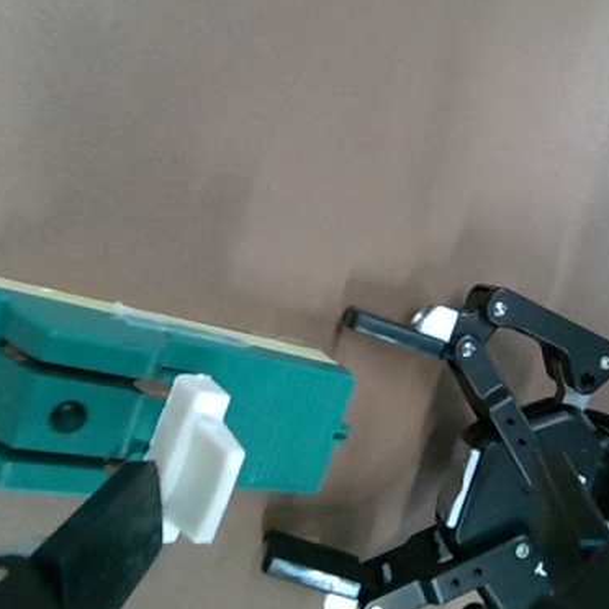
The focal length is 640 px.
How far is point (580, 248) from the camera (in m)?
0.308
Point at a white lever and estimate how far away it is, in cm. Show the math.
Location: (197, 459)
Endpoints: (164, 539), (221, 389)
Span in pixels = √((221 - 164)² + (539 - 389)²) = 160 px
Physical span ≈ 3.8 cm
Distance from the camera = focal length × physical span / span in pixels = 640 × 3.8 / 160 = 15.2 cm
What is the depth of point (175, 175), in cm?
20.7
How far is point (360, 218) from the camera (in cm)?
24.4
